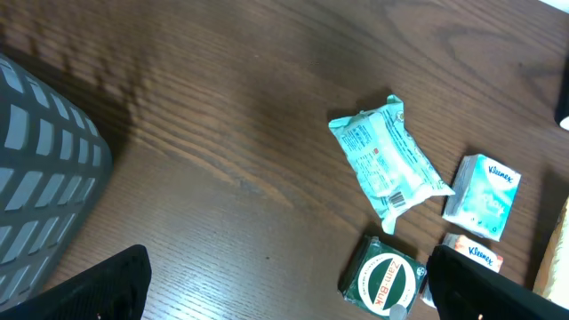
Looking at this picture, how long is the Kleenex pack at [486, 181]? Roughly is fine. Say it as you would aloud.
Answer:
eight centimetres
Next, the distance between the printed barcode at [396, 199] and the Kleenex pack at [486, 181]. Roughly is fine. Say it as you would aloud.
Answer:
ten centimetres
